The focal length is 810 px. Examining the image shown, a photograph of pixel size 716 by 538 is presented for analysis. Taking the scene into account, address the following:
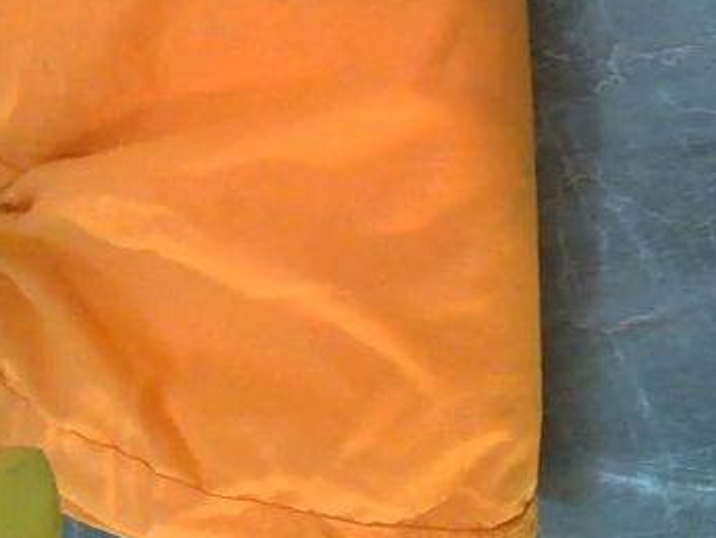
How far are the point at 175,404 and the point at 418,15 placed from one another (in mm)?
131

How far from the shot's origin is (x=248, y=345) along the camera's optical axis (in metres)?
0.227

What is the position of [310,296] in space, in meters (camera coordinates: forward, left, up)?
(0.213, 0.012, -0.006)

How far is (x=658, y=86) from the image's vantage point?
196mm

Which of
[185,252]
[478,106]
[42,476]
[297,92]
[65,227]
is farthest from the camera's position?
[65,227]

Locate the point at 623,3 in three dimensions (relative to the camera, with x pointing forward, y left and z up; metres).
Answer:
(0.196, -0.068, 0.068)

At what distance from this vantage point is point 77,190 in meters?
0.249

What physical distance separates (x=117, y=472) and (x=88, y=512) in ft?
0.071

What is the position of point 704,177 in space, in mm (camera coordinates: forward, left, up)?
(195, -88, 23)

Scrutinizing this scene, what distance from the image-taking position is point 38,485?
3.93 inches

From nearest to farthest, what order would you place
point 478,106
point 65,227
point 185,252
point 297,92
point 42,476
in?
point 42,476, point 478,106, point 297,92, point 185,252, point 65,227

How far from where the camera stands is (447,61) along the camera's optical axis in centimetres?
18.1

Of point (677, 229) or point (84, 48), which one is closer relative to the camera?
point (677, 229)

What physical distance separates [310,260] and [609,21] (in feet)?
0.324

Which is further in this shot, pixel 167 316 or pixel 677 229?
pixel 167 316

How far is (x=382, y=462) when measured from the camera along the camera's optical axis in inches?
8.36

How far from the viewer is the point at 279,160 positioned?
0.684ft

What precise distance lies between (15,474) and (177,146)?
14.6 centimetres

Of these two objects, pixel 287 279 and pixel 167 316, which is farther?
pixel 167 316

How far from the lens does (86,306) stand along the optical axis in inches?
10.03

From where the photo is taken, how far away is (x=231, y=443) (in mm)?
234

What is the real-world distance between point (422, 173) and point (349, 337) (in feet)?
0.155
